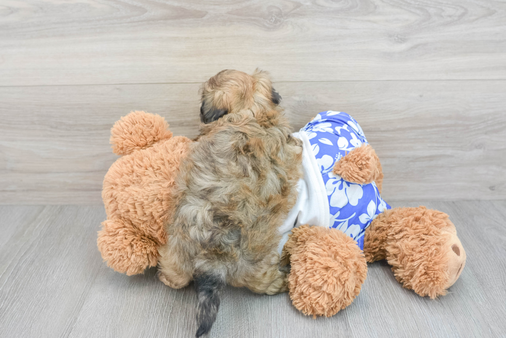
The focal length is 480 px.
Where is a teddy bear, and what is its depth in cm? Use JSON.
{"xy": [301, 245], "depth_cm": 51.6}
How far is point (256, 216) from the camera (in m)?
0.48
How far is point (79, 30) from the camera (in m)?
0.61
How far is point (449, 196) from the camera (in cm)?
70.5
